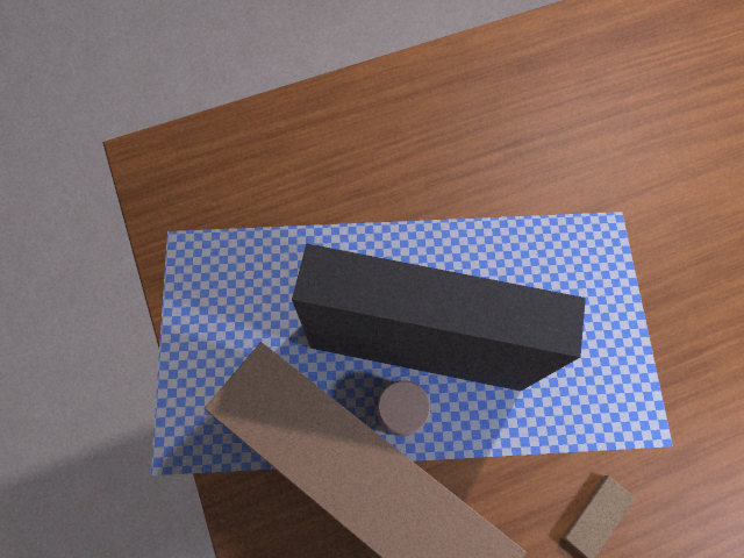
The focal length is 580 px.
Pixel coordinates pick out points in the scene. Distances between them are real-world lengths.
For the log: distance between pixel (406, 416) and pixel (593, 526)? 19 cm
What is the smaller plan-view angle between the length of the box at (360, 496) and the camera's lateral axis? 37°
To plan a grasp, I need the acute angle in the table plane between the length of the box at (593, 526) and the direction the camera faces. 39°
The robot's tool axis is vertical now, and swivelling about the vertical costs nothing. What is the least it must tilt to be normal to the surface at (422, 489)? 0°
